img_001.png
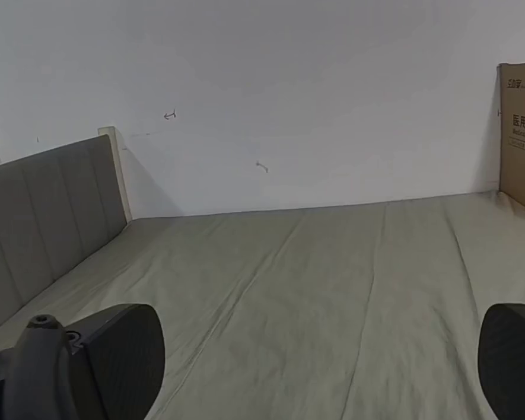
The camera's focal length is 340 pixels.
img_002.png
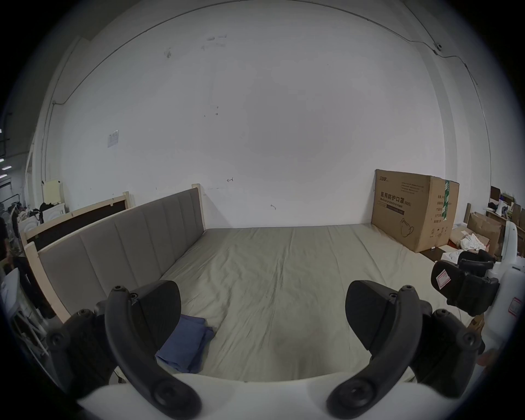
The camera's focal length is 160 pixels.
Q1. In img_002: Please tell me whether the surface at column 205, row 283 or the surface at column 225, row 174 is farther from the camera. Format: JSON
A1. {"estimate": "surface at column 225, row 174"}

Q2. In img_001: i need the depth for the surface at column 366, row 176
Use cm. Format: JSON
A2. {"estimate_cm": 117.1}

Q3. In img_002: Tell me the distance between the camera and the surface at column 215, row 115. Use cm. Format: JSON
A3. {"estimate_cm": 104.5}

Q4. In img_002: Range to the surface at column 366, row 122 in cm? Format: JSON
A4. {"estimate_cm": 99.4}

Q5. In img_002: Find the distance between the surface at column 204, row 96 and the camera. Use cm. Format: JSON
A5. {"estimate_cm": 100.0}

